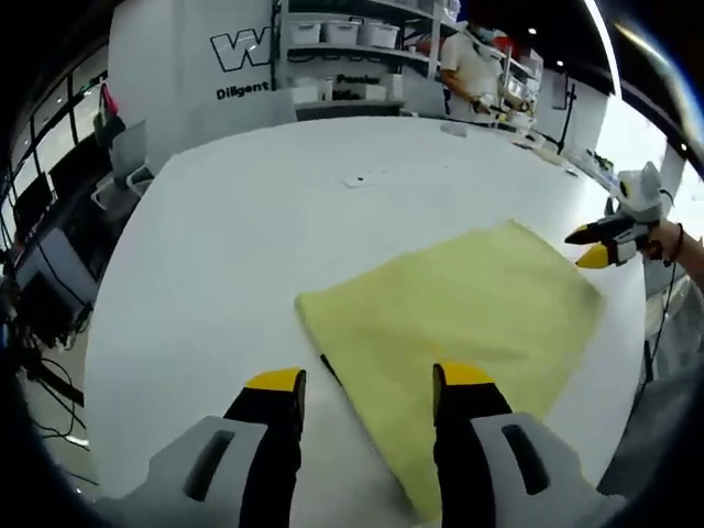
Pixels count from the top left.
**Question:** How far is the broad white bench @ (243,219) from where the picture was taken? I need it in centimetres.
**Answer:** 30.3 cm

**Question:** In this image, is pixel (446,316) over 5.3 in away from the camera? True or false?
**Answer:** true

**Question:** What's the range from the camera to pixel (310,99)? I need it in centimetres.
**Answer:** 154.4 cm

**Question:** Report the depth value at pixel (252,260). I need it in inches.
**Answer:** 9.7 in

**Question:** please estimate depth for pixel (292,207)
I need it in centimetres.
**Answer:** 32.4 cm

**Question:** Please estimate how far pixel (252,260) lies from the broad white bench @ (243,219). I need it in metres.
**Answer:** 0.093 m

